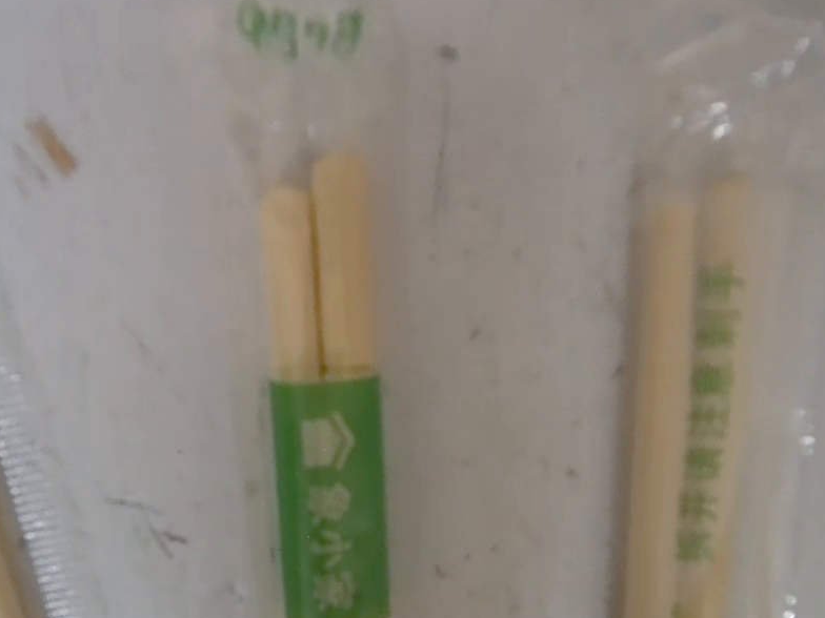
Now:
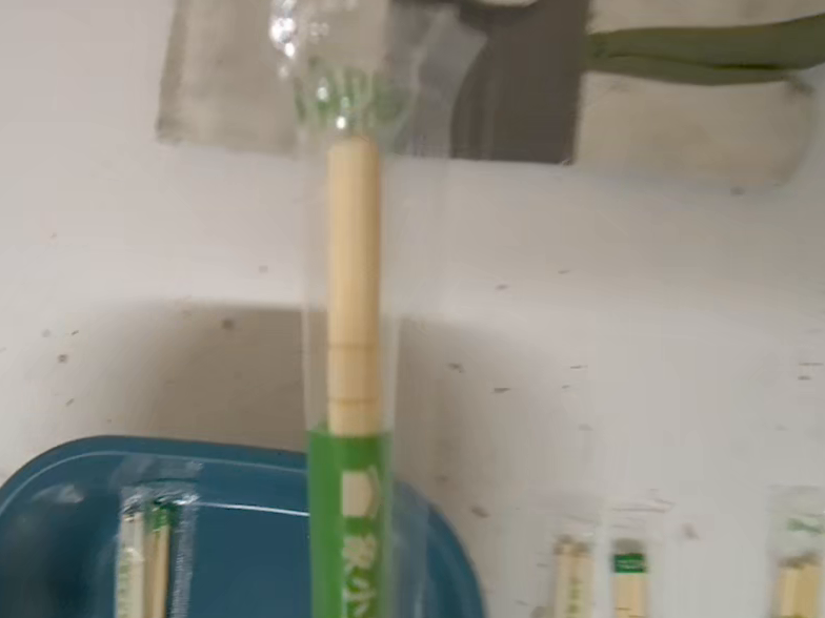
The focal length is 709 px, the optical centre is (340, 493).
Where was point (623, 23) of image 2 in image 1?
out of view
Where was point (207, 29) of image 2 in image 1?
out of view
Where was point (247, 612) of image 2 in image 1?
out of view
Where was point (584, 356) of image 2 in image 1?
out of view
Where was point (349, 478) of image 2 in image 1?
moved
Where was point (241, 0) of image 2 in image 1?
out of view
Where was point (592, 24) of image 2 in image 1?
out of view
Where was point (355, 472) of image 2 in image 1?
moved
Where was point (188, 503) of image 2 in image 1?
out of view
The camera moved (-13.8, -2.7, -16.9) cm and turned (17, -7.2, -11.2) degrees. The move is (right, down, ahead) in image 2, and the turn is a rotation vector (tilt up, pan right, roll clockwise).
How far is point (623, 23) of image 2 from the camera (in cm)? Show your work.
In image 1: out of view, so can't triangulate
Estimated depth ≈ 25.2 cm
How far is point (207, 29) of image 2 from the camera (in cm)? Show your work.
In image 1: out of view, so can't triangulate
Estimated depth ≈ 27.5 cm
